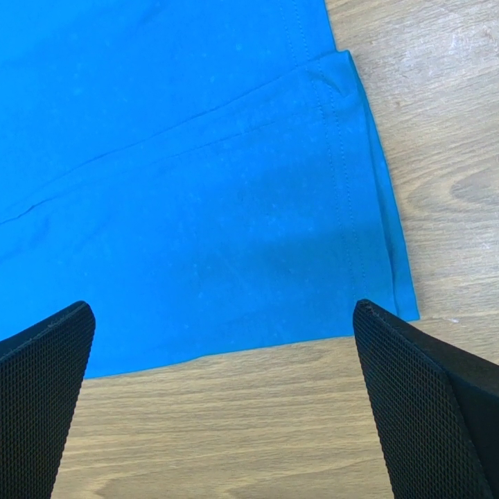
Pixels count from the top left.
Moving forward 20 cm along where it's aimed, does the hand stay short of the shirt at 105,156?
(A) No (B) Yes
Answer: A
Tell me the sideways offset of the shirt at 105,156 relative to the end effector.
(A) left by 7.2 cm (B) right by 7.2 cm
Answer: A
